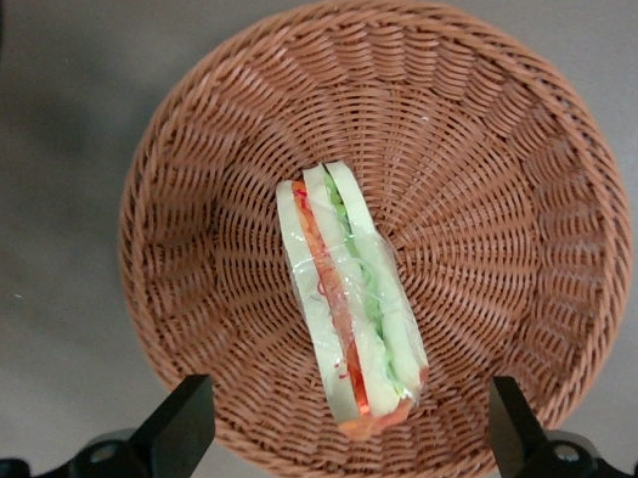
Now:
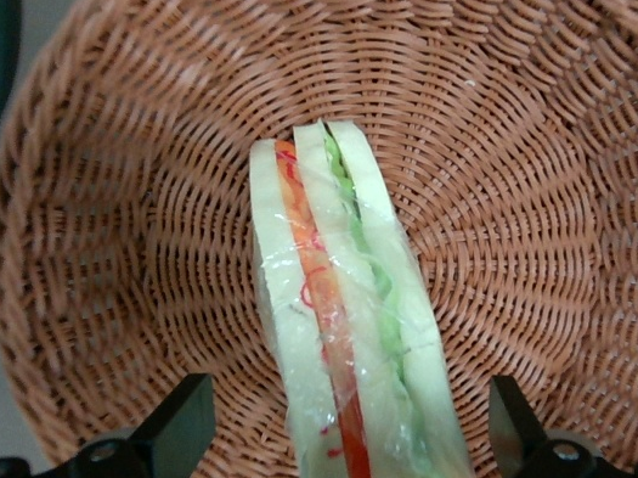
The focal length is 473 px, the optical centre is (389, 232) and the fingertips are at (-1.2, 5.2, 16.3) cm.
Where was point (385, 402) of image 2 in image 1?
[369, 346]
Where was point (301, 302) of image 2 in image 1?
[318, 292]
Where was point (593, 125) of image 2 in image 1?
[518, 138]
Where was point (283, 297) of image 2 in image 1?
[307, 291]
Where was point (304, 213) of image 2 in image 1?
[315, 233]
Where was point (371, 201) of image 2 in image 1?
[358, 220]
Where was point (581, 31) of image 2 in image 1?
[493, 79]
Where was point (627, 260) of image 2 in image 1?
[555, 233]
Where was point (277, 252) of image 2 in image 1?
[300, 262]
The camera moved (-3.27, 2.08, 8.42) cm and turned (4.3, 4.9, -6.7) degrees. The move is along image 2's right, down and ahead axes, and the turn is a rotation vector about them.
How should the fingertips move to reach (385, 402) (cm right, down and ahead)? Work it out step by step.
Match in image 1: (369, 346)
Lens distortion: small
With the camera's turn undone = (369, 346) rotated by (-4.3, -4.9, 6.7) degrees = (312, 380)
Disparity in x = 312 - 385 = -73 px
Pixels from centre = 312 - 389 = -77 px
Depth = (focal length · move right - pixels from centre · move ahead) / disparity = (473 · (-3.27) - (-77) · 8.42) / (-73) = (-1546.71 - (-648.34)) / (-73) = -898.37 / (-73) = 12.3 cm
Right of the camera = (x - centre x) · depth / focal length = (385 - 389) · 12.3 / 473 = -0.1 cm
Down from the camera = (y - centre y) · depth / focal length = (402 - 232) · 12.3 / 473 = 4.4 cm
From the fingertips = (right, down, depth) - fingertips = (-0.1, 4.4, 12.3) - (-1.2, 5.2, 16.3) = (1.1, -0.8, -4.0) cm
Is that point where the fingertips would close? maybe
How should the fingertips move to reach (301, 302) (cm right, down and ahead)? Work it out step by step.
Match in image 1: (318, 292)
Lens distortion: small
With the camera's turn undone = (318, 292) rotated by (-4.3, -4.9, 6.7) degrees = (266, 318)
Disparity in x = 266 - 301 = -35 px
Pixels from centre = 266 - 389 = -123 px
Depth = (focal length · move right - pixels from centre · move ahead) / disparity = (473 · (-3.27) - (-123) · 8.42) / (-35) = (-1546.71 - (-1035.66)) / (-35) = -511.05 / (-35) = 14.6 cm
Right of the camera = (x - centre x) · depth / focal length = (301 - 389) · 14.6 / 473 = -2.7 cm
Down from the camera = (y - centre y) · depth / focal length = (302 - 232) · 14.6 / 473 = 2.2 cm
From the fingertips = (right, down, depth) - fingertips = (-2.7, 2.2, 14.6) - (-1.2, 5.2, 16.3) = (-1.5, -3.0, -1.7) cm
Is that point where the fingertips would close? no
